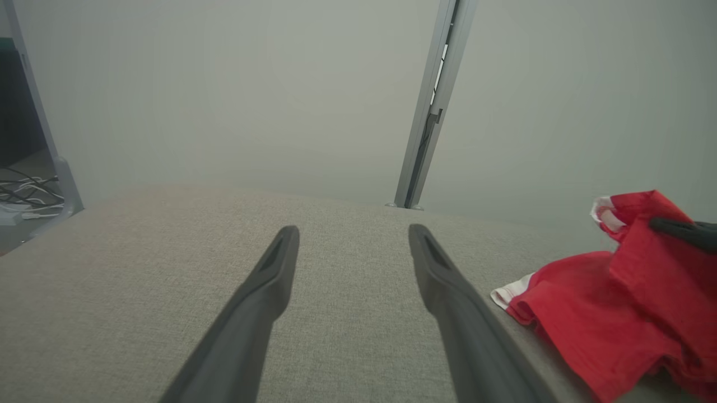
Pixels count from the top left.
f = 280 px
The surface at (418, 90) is 0.152 m above the table.
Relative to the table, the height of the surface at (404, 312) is 0.000 m.
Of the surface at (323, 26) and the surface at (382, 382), the surface at (382, 382) is lower.
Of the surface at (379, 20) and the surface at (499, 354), the surface at (379, 20) is higher.
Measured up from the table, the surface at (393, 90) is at 0.145 m.
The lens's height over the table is 0.195 m.
